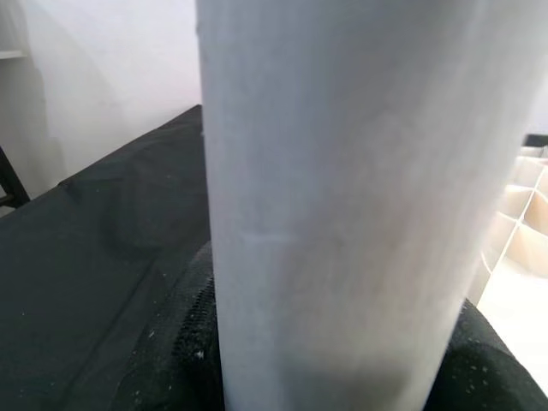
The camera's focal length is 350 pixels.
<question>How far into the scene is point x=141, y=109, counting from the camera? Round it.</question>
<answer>0.83 m</answer>
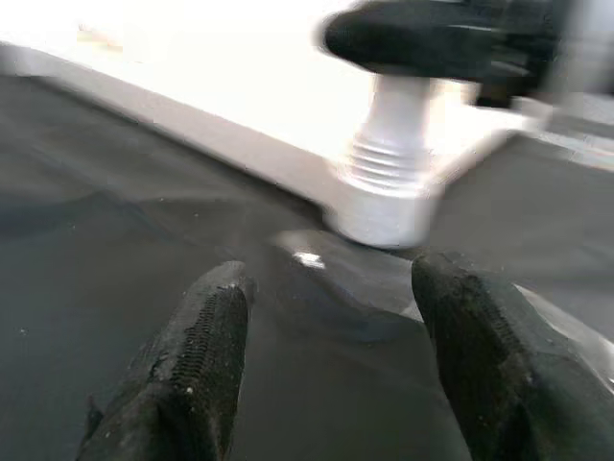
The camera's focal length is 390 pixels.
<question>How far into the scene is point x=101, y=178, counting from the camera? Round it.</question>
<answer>0.27 m</answer>
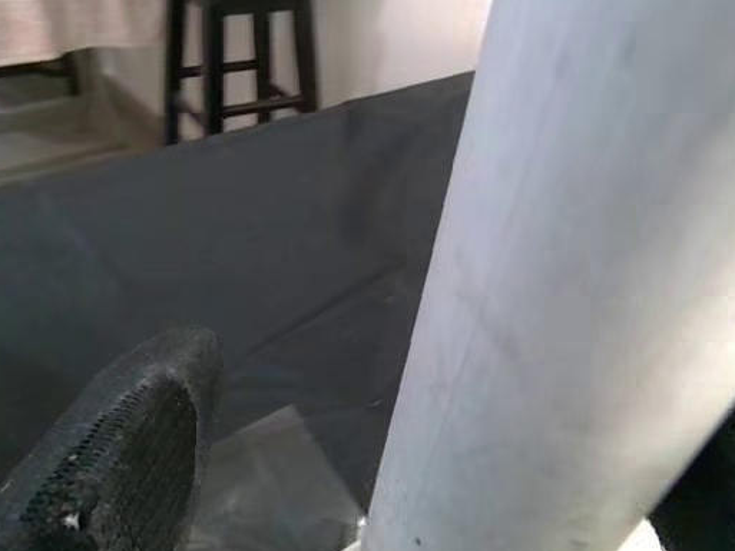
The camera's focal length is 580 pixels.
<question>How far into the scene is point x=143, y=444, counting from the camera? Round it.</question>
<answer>0.07 m</answer>
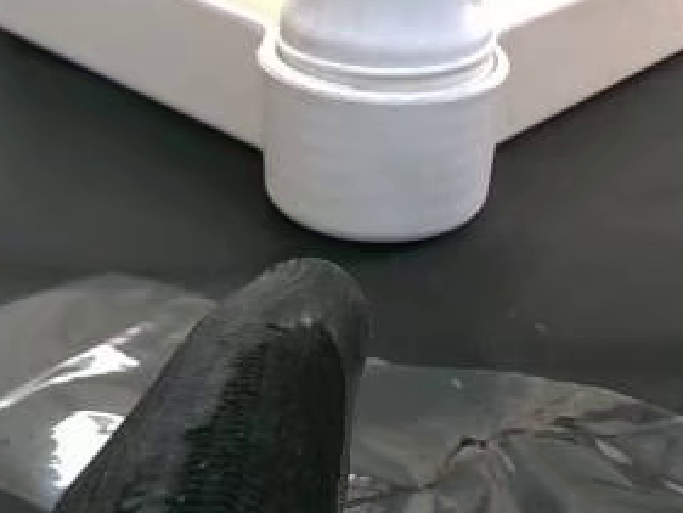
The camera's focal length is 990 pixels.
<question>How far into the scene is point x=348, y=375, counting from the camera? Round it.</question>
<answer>0.09 m</answer>
